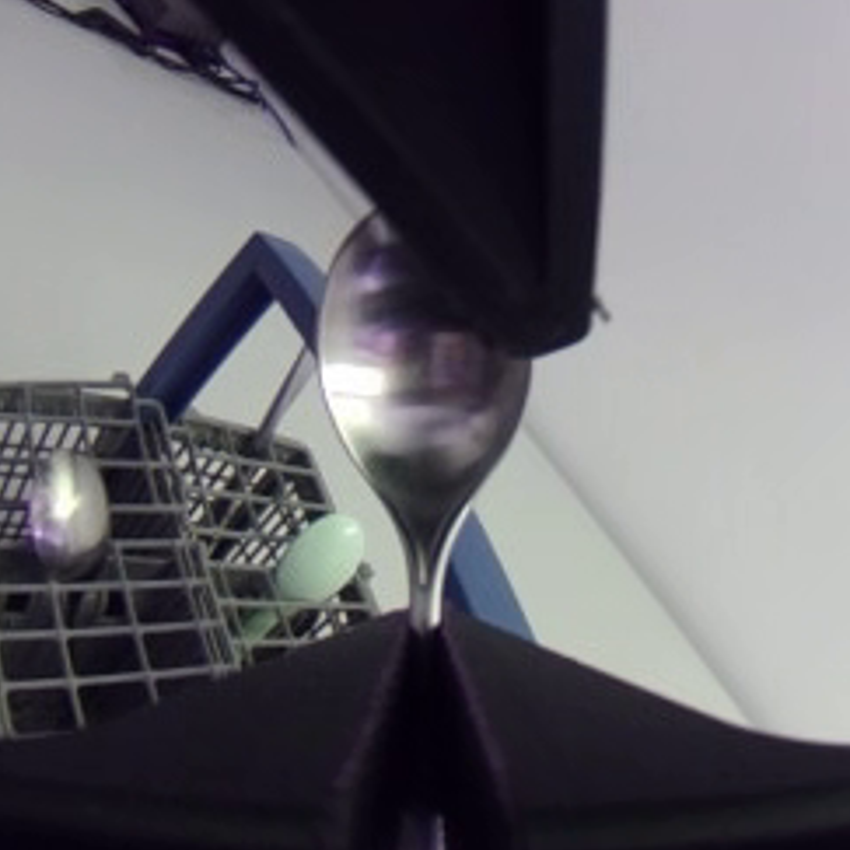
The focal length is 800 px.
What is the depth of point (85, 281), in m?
0.50
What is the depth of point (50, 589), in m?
0.20
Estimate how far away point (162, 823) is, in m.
0.04
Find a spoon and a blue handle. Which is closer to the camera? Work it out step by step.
Spoon: pixel (421, 386), depth: about 10.8 cm
Blue handle: pixel (267, 278), depth: about 23.0 cm
Comparison: 10.8 < 23.0
Answer: spoon
